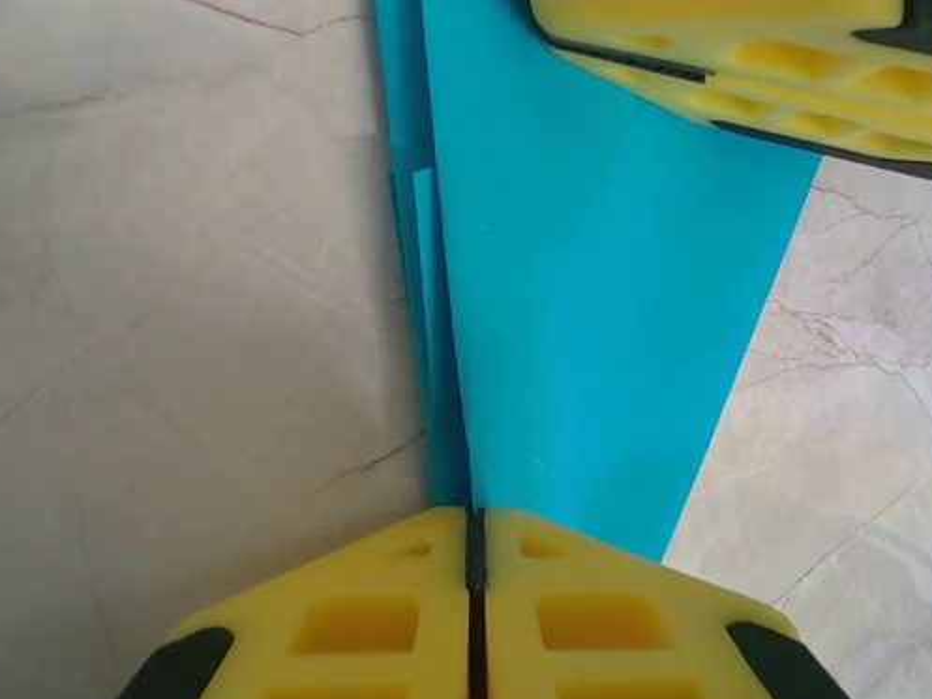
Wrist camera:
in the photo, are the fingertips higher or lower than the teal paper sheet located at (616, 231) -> lower
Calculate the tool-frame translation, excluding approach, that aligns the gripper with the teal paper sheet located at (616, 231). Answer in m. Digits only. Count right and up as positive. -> (0.020, 0.032)
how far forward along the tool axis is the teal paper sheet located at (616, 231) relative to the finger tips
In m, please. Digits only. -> 0.028
